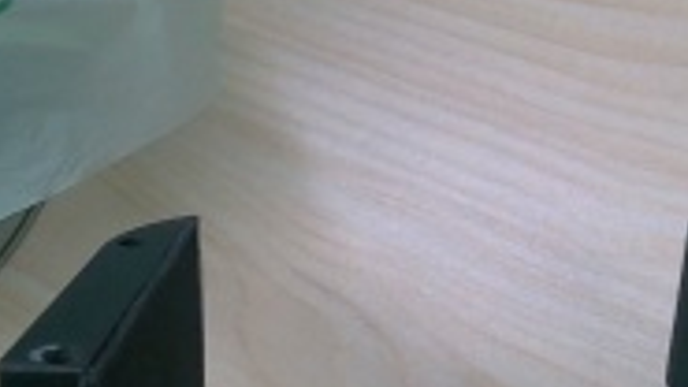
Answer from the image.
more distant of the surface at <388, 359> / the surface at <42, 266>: The surface at <42, 266>
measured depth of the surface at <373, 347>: 16.1 cm
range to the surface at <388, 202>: 17.9 cm
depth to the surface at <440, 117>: 18.8 cm
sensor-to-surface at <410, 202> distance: 17.8 cm
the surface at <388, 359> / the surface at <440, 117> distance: 6.0 cm
